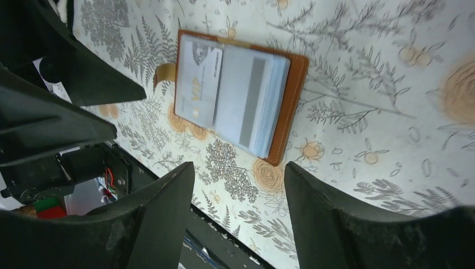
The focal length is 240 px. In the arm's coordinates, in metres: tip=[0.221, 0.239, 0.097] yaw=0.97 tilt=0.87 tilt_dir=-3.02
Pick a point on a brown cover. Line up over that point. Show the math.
Brown cover: pixel (299, 61)
Spot straight below the gripper: (301, 136)
Gap right in the image ≈ -0.003 m
Gap up in the image ≈ 0.065 m
Image right, in the arm's axes = (cos(yaw), sin(yaw)) = (cos(0.97), sin(0.97)) = (0.565, 0.825)
Image up, in the arm's axes = (-sin(yaw), cos(yaw)) = (-0.825, 0.565)
Move = gap right * image right + gap up * image up = -0.003 * (0.565, 0.825) + 0.065 * (-0.825, 0.565) = (-0.055, 0.034) m
Target = tip + move = (0.221, 0.239) + (-0.055, 0.034) = (0.166, 0.273) m
Distance to move = sqrt((-0.055)^2 + 0.034^2) = 0.065 m
Lined up before the move (within 0.02 m)? 0.065 >= 0.02, so no
